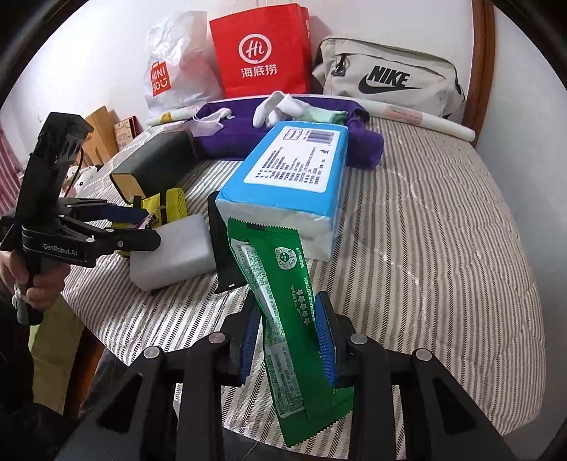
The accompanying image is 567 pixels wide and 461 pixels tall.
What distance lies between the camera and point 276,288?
0.354 ft

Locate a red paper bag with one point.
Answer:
(262,53)

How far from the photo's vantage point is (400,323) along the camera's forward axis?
144 millimetres

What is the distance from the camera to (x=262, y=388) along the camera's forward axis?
12.7cm

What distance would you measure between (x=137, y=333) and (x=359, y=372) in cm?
18.9

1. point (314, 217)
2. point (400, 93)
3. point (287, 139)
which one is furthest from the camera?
point (400, 93)

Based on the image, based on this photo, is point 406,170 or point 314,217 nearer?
point 314,217

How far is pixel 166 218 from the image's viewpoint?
0.691 feet

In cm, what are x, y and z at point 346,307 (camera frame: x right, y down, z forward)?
(4.4, 5.1, 15.9)

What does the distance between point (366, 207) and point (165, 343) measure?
23.5cm

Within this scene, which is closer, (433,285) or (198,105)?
(433,285)

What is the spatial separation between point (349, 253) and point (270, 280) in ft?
0.331

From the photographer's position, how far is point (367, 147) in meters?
0.240

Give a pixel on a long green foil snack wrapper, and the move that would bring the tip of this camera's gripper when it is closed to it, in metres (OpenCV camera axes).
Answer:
(283, 308), offset (-0.003, -0.003, -0.024)

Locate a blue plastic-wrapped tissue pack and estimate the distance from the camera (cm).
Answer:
[291, 170], 16.8 cm

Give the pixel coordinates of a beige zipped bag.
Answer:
(389, 78)

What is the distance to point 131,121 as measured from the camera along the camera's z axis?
673 mm

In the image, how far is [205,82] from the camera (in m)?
0.448

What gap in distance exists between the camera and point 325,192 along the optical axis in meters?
0.150

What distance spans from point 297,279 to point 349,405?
80mm

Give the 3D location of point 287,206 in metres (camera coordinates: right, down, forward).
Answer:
(-0.001, -0.024, 0.145)
